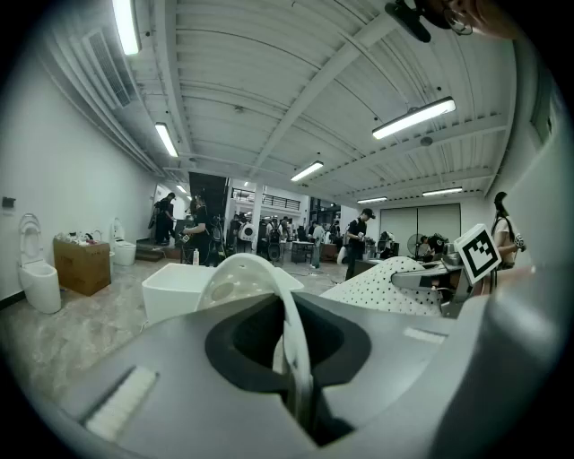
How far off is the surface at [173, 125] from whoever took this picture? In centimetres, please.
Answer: 182.8 centimetres or so.
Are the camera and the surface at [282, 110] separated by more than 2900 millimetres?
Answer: No.
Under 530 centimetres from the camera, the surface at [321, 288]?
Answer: Yes.
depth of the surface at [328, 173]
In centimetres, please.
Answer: It's 375.7 centimetres away.
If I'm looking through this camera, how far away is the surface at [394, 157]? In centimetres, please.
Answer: 212.6 centimetres.
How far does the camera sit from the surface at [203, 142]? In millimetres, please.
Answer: 2581 millimetres from the camera.
